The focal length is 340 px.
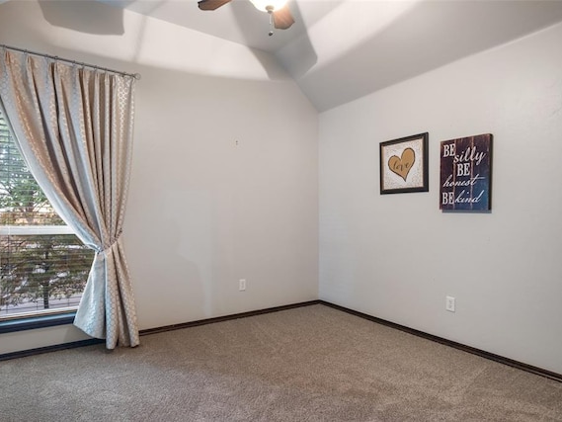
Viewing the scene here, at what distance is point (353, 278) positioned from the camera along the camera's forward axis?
12.3 feet

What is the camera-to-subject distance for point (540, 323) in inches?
92.8

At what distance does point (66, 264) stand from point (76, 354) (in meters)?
0.72

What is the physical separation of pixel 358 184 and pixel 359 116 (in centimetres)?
72

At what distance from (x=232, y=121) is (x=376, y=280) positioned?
219cm

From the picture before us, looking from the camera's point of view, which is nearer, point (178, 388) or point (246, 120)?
point (178, 388)

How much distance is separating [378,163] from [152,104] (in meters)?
2.23

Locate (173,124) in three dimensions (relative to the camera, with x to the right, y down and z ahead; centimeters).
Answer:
(-101, -81, 317)

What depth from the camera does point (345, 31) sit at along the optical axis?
3082 millimetres

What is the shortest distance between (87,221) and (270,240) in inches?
72.2

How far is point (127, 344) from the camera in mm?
2714

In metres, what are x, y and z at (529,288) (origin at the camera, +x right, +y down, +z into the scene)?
(1.70, 0.53, 2.41)

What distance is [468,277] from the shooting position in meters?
2.75

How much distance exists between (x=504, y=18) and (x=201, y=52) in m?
2.49

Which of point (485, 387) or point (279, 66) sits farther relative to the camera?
point (279, 66)

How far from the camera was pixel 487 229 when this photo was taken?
2631 mm

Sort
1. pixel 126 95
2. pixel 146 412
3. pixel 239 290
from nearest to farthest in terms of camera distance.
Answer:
pixel 146 412 < pixel 126 95 < pixel 239 290

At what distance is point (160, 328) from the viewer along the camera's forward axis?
3.08 meters

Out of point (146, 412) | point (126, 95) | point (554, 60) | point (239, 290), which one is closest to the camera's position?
point (146, 412)

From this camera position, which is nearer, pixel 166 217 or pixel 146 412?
pixel 146 412

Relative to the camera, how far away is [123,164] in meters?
2.82

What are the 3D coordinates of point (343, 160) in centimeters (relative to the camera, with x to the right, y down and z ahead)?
(69, -56, 386)

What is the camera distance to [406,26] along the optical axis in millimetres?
2785
